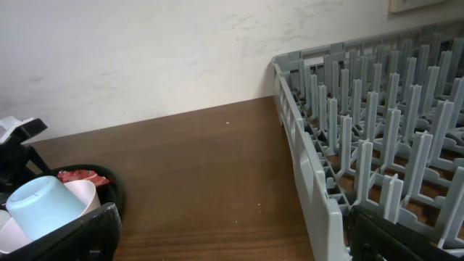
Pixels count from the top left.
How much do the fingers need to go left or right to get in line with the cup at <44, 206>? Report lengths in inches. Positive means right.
-9.3
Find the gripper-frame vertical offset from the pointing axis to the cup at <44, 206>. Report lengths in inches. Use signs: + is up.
-5.5
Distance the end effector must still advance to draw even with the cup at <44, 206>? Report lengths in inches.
6.1
